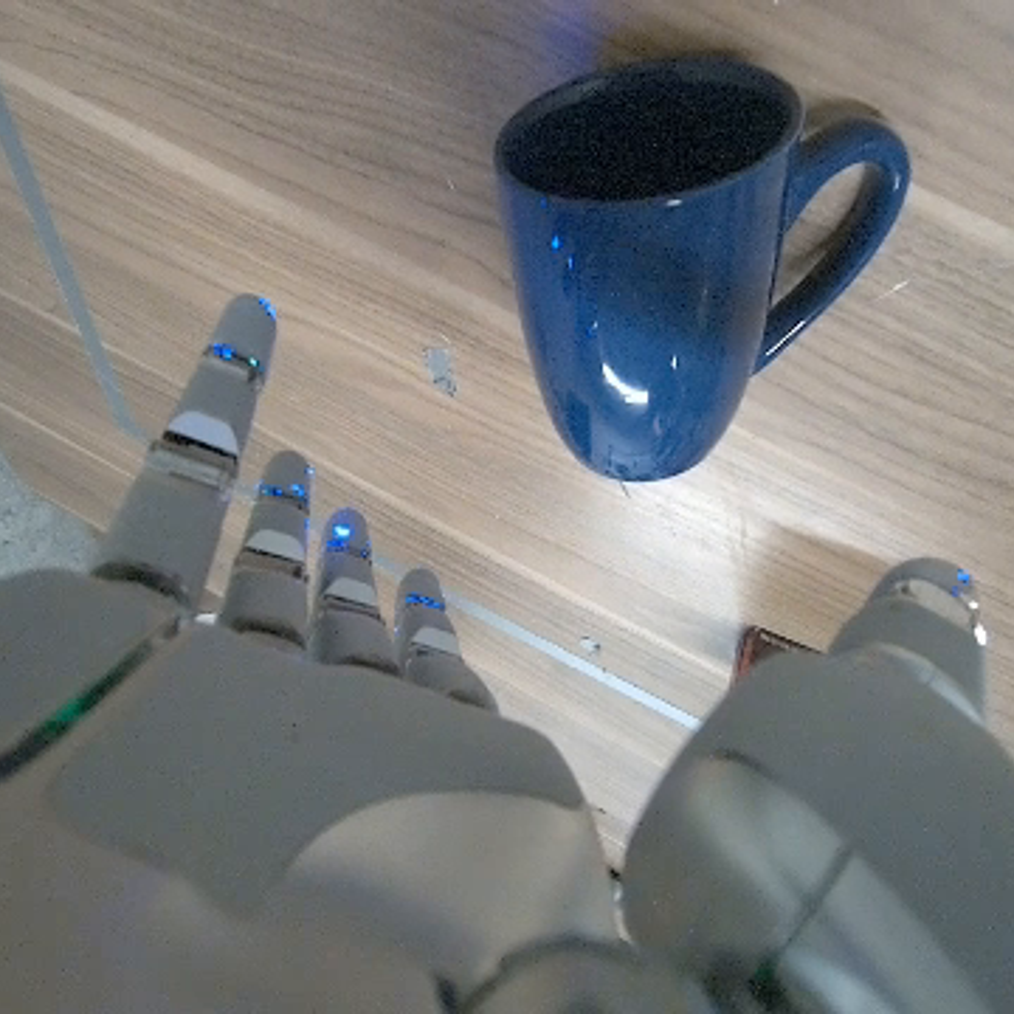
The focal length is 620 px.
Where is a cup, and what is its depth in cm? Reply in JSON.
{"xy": [674, 249], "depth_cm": 15.8}
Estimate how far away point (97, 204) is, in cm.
35.2
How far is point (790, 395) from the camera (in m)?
0.258
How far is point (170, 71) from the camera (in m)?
0.274
